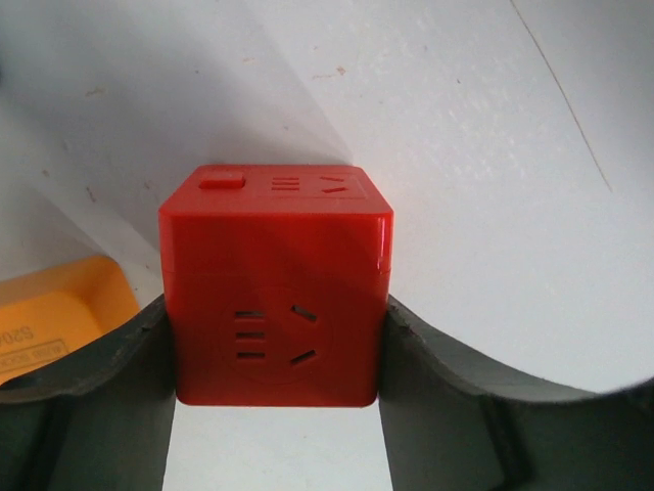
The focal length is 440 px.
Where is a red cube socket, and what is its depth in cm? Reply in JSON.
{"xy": [275, 230], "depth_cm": 10.7}
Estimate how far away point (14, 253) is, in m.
0.174
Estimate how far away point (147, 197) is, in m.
0.166
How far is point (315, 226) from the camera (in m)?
0.107
